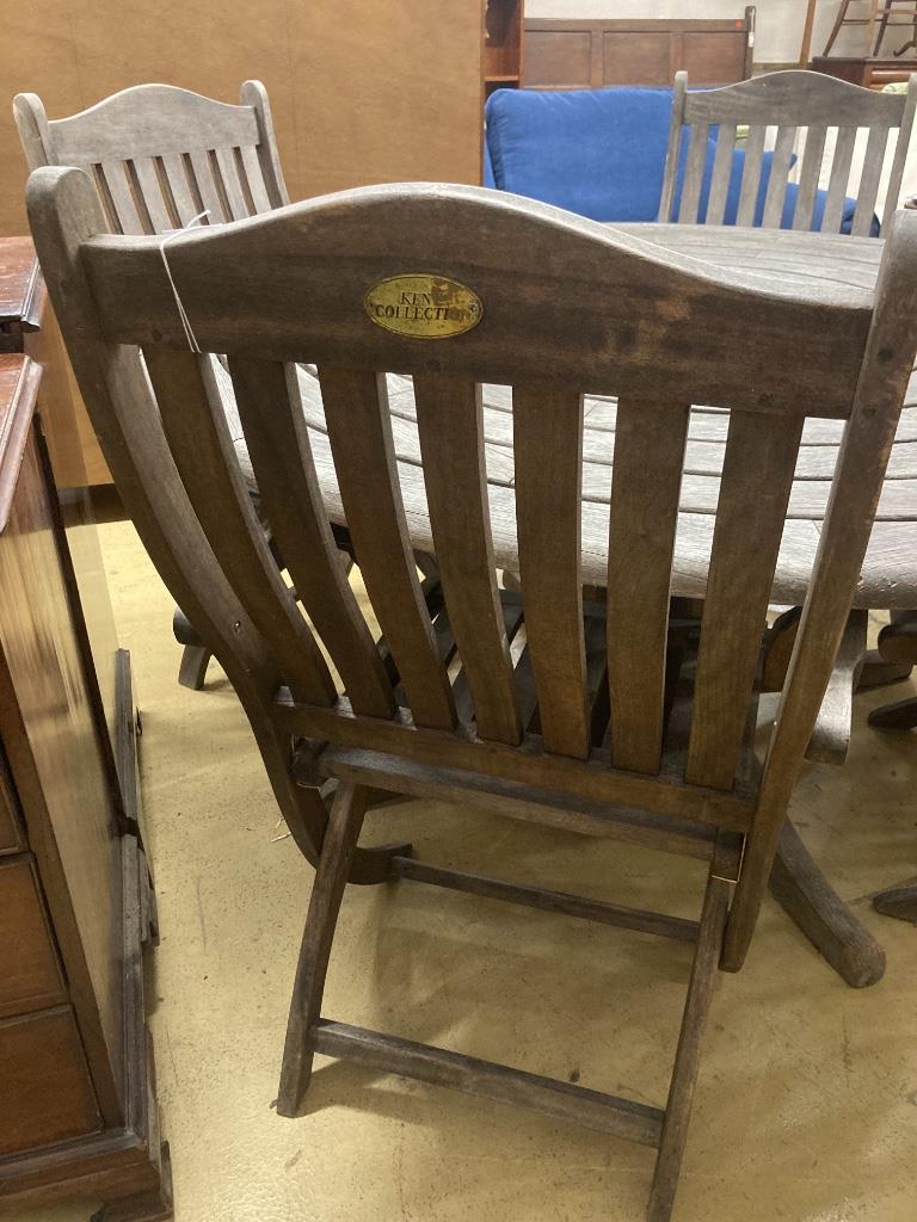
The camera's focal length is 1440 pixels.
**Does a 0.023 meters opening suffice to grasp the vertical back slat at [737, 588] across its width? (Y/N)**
N

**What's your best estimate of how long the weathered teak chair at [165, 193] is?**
Around 0.76 meters long.

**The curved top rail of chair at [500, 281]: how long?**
Approximately 0.57 meters.

